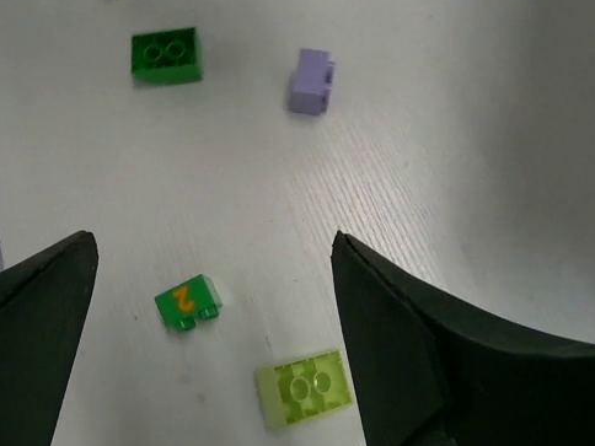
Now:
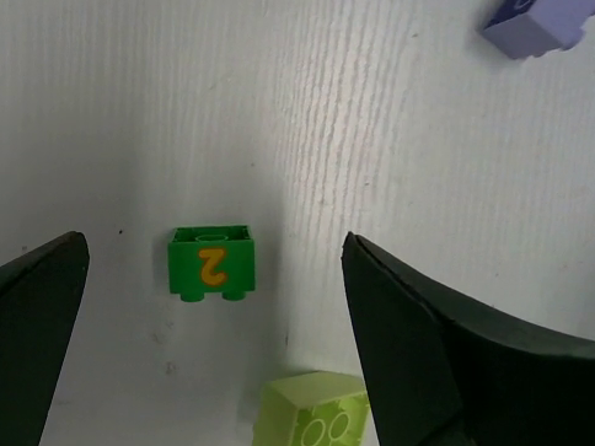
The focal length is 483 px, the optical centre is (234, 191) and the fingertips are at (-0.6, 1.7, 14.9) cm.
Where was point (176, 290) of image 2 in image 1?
[169, 324]
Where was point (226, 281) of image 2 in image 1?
[195, 305]
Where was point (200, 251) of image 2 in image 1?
[173, 293]
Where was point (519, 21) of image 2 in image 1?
[293, 94]
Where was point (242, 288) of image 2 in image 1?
[208, 305]
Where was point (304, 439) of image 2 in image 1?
[294, 394]
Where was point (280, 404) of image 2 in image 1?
[265, 374]
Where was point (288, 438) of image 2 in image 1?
[277, 393]
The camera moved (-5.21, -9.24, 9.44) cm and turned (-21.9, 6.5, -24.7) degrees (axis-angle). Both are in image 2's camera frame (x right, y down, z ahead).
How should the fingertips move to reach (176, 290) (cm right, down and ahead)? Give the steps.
In image 1: (169, 324)
Lens distortion: small
With the camera's turn undone = (169, 324) rotated by (21.9, -6.5, 24.7) degrees = (104, 91)
Shift in y = 91 - 290 = -199 px
Pixels from centre = 91 - 191 = -100 px
Depth = (focal length * move down - pixels from centre * move ahead) / shift = (483 * (-9.24) - (-100) * 9.44) / (-199) = (-4462.92 - (-944)) / (-199) = -3518.92 / (-199) = 17.7 cm
Right of the camera = (x - centre x) * depth / focal length = (176 - 234) * 17.7 / 483 = -2.1 cm
Down from the camera = (y - centre y) * depth / focal length = (290 - 191) * 17.7 / 483 = 3.6 cm
Offset = (right, down, depth) - fingertips = (-2.1, 3.6, 17.7) - (-0.6, 1.7, 14.9) = (-1.5, 1.9, 2.8) cm
Between the fingers? no
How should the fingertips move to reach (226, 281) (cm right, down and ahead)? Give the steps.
In image 1: (195, 305)
Lens distortion: small
With the camera's turn undone = (195, 305) rotated by (21.9, -6.5, 24.7) degrees = (136, 85)
Shift in y = 85 - 281 = -196 px
Pixels from centre = 85 - 191 = -106 px
Depth = (focal length * move down - pixels from centre * move ahead) / shift = (483 * (-9.24) - (-106) * 9.44) / (-196) = (-4462.92 - (-1000.64)) / (-196) = -3462.28 / (-196) = 17.7 cm
Right of the camera = (x - centre x) * depth / focal length = (226 - 234) * 17.7 / 483 = -0.3 cm
Down from the camera = (y - centre y) * depth / focal length = (281 - 191) * 17.7 / 483 = 3.3 cm
Offset = (right, down, depth) - fingertips = (-0.3, 3.3, 17.7) - (-0.6, 1.7, 14.9) = (0.3, 1.6, 2.8) cm
Between the fingers? no
